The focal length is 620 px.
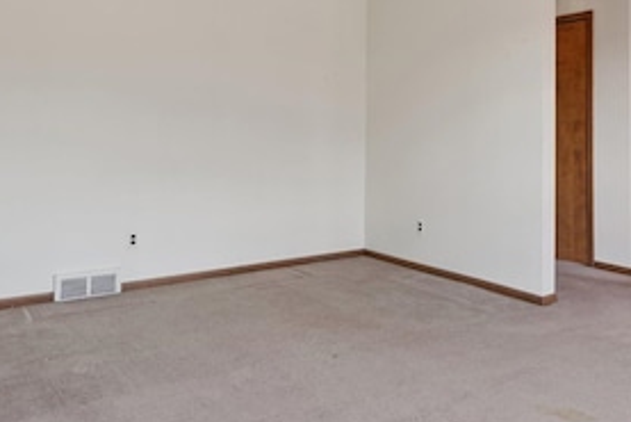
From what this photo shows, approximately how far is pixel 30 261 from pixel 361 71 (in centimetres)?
301

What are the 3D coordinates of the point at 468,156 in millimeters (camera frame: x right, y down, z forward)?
(1144, -419, 4479)

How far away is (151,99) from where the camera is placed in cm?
456

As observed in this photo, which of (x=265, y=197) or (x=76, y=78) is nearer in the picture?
(x=76, y=78)

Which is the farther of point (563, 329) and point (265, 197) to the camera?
point (265, 197)

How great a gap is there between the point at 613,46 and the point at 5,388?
4663mm

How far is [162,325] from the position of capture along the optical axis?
3.84 m

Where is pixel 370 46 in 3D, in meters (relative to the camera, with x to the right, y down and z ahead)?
(0.51, -1.52, 5.48)

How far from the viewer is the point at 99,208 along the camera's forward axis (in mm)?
4478

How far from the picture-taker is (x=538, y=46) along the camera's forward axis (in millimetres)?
3810

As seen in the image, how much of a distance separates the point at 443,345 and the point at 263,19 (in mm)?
2993

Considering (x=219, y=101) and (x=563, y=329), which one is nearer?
(x=563, y=329)

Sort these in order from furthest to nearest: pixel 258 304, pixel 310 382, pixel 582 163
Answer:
pixel 582 163, pixel 258 304, pixel 310 382

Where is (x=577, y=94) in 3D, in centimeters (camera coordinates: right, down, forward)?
(228, -101, 507)

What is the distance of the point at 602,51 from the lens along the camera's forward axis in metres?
4.82

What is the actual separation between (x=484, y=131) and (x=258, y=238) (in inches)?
79.6

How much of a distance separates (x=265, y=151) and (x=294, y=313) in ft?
5.25

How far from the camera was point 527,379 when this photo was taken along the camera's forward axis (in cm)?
288

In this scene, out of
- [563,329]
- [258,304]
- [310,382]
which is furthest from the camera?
[258,304]

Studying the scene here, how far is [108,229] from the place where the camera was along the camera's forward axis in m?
4.52

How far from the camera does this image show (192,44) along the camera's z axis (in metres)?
4.67

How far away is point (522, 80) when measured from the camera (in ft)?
13.0

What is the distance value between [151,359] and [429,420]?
147 centimetres
